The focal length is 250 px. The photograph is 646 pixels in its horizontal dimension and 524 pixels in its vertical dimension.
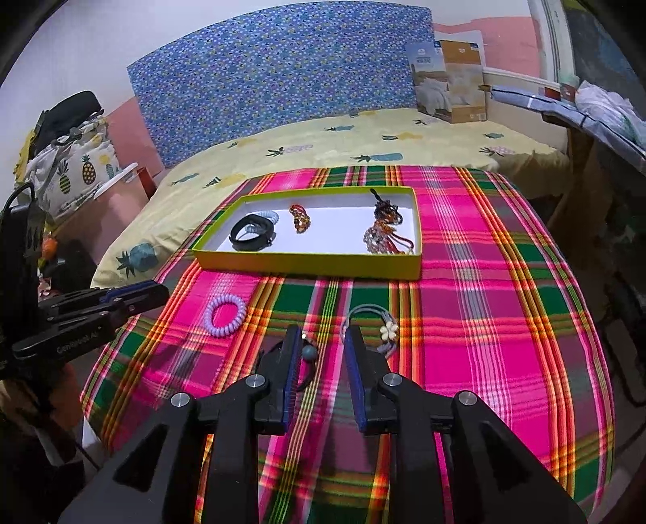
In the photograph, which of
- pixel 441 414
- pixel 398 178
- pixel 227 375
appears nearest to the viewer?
pixel 441 414

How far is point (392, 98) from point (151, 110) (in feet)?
5.049

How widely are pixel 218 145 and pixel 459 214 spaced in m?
1.447

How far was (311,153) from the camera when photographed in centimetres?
86.1

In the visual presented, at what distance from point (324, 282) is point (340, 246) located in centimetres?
5.8

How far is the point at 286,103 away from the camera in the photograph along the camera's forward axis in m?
1.221

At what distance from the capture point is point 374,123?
112.9 cm

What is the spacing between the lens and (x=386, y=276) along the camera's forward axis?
241mm

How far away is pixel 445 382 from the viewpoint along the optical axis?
0.157 m

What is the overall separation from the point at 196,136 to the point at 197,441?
163.5 cm

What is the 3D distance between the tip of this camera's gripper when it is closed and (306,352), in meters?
0.071

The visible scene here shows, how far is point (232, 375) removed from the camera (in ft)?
0.635

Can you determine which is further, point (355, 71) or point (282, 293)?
point (355, 71)

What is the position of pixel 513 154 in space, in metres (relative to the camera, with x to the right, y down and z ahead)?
(0.725, -0.442, 0.651)

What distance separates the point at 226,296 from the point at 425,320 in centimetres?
20.3

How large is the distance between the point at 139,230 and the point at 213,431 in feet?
2.722

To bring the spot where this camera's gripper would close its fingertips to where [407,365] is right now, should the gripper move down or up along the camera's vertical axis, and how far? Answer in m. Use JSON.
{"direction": "down", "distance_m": 0.038}

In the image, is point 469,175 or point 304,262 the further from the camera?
point 469,175

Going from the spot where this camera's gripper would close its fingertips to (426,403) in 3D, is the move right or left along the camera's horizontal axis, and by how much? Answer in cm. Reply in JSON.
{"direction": "right", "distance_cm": 3.3}

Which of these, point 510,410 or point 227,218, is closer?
point 510,410

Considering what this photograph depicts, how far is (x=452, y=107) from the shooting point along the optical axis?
3.318ft

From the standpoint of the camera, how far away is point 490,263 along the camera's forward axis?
0.758ft

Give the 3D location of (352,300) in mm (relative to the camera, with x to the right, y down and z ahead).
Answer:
(29, 28, 237)

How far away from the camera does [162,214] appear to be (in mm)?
692

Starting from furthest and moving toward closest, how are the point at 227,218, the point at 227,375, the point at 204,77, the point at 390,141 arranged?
1. the point at 204,77
2. the point at 390,141
3. the point at 227,218
4. the point at 227,375

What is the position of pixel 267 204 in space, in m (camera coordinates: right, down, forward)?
(-0.090, -0.109, 0.396)

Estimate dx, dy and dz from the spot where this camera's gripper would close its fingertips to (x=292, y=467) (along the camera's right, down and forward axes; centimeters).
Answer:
(-2.1, 9.8, 0.0)
